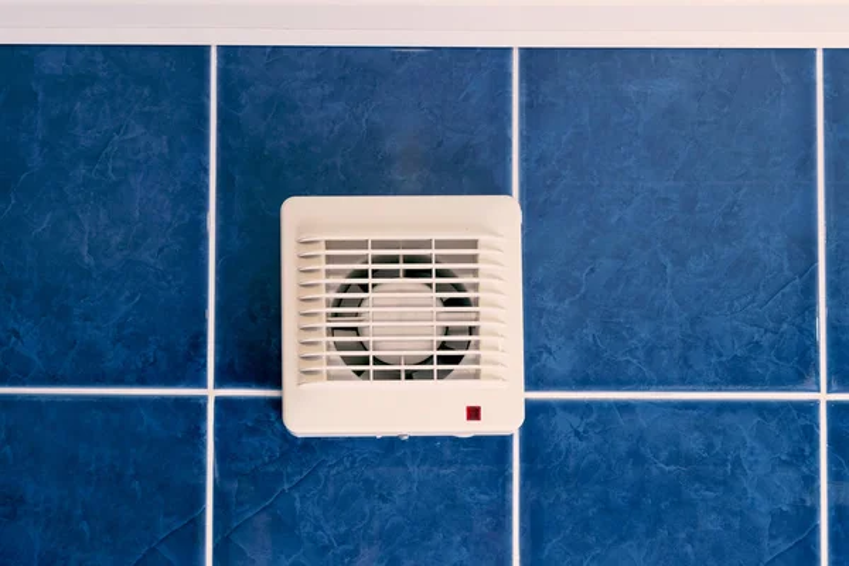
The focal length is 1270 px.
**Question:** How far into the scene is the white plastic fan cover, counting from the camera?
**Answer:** around 0.806m

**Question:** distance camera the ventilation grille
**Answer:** around 0.796m

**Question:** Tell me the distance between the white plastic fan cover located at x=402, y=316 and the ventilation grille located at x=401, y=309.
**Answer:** around 0.011m

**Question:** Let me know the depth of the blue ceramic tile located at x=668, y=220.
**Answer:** around 0.888m

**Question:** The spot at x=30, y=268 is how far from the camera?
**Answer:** around 0.884m

